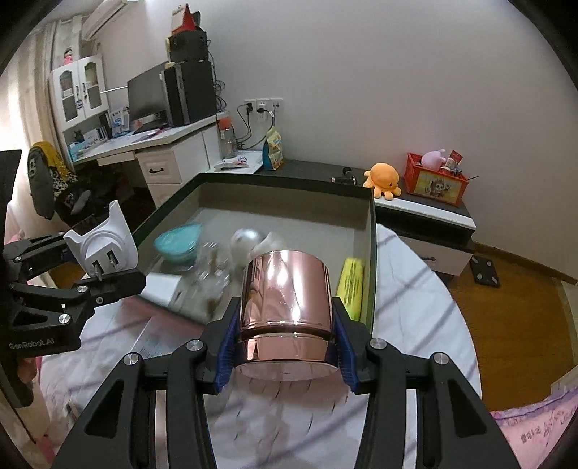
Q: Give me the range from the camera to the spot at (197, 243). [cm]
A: about 24.6 cm
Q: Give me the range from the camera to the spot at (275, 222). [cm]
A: about 31.8 cm
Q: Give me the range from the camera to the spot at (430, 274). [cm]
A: about 23.1 cm
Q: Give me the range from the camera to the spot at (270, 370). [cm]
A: about 8.9 cm
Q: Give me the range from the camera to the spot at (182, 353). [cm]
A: about 6.9 cm
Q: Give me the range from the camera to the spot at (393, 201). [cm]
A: about 92.6 cm
